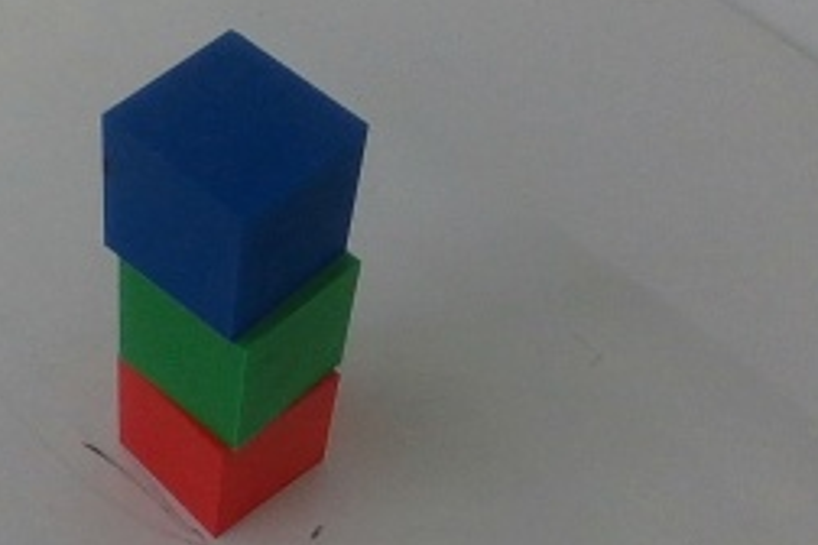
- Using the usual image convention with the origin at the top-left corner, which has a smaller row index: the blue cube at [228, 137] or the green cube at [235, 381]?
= the blue cube
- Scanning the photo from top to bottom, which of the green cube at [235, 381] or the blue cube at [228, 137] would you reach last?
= the green cube
